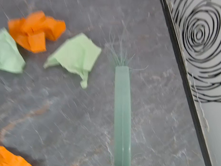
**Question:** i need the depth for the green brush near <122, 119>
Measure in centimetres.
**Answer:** 8.8 centimetres

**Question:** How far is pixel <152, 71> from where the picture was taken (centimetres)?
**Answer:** 32.7 centimetres

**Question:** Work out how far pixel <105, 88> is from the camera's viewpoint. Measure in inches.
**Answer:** 11.5 inches

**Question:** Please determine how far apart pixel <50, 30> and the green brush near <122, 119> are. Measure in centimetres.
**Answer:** 23.2 centimetres

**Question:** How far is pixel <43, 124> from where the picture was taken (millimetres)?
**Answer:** 251 millimetres

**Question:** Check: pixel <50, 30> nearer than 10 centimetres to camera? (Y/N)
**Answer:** N

